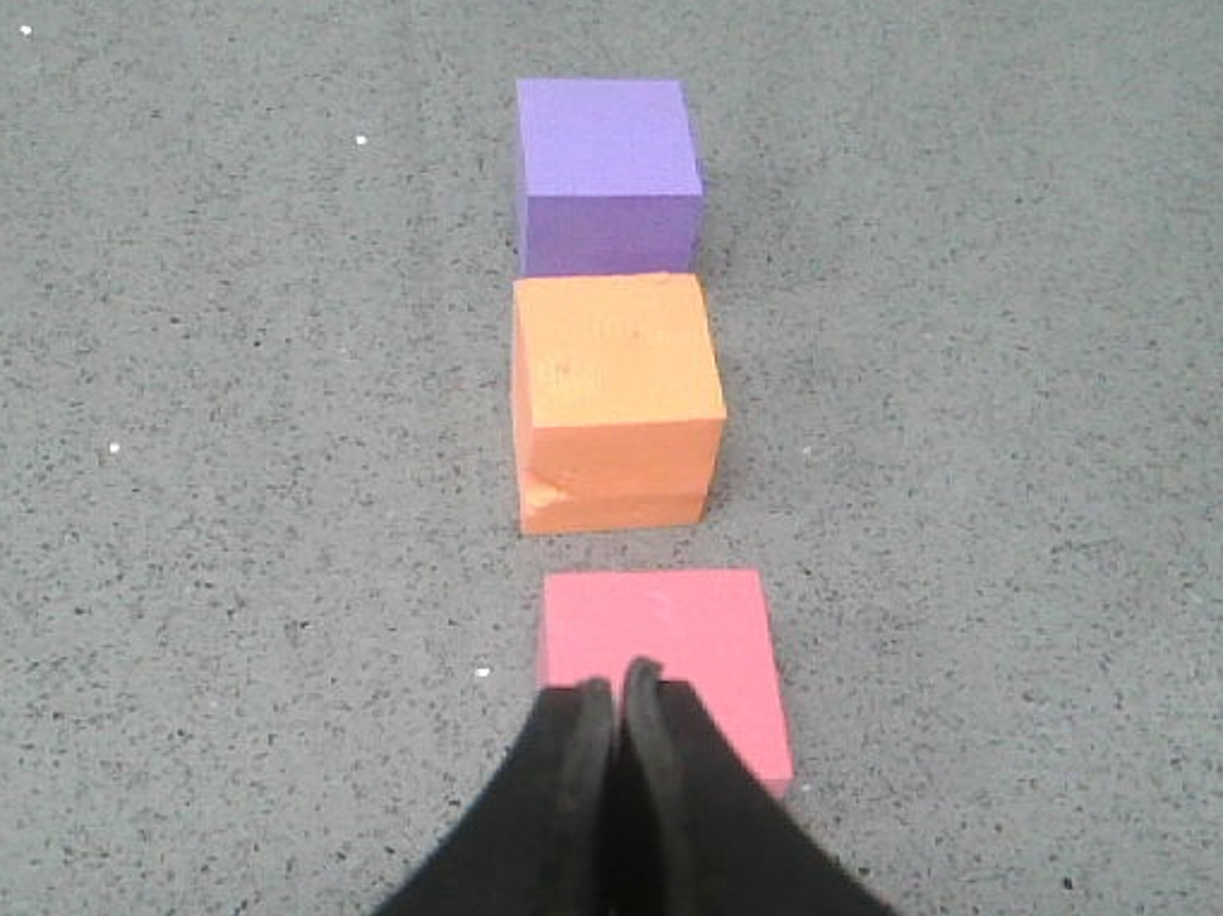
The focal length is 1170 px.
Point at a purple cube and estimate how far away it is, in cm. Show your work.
Pixel: (607, 176)
Endpoints: (519, 178), (699, 178)
Apparent span = 699 - 519 = 180 px
Actual span: about 6.2 cm
Distance = focal length * actual span / apparent span = 1170 * 6.2 / 180 = 40.3 cm
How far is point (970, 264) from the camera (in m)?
0.481
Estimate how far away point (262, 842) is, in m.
0.328
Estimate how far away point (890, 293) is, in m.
0.468
